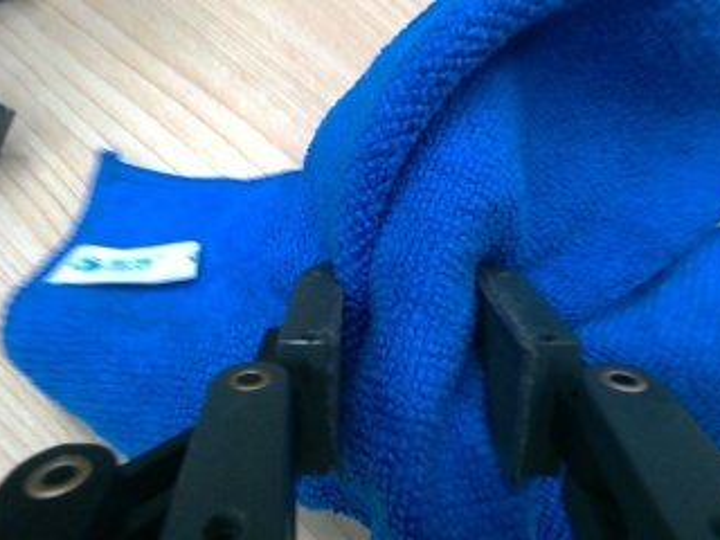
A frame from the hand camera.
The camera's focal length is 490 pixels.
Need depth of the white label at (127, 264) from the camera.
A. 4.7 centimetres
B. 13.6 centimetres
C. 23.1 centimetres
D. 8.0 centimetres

B

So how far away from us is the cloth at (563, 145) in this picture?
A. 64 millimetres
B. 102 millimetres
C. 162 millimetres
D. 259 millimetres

B

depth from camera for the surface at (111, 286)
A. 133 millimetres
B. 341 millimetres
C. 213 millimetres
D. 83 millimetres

A

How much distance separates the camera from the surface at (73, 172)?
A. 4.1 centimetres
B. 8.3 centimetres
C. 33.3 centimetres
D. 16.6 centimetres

D

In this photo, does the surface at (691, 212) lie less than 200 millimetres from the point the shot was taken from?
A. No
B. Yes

B

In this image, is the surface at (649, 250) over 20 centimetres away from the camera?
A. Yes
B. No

B

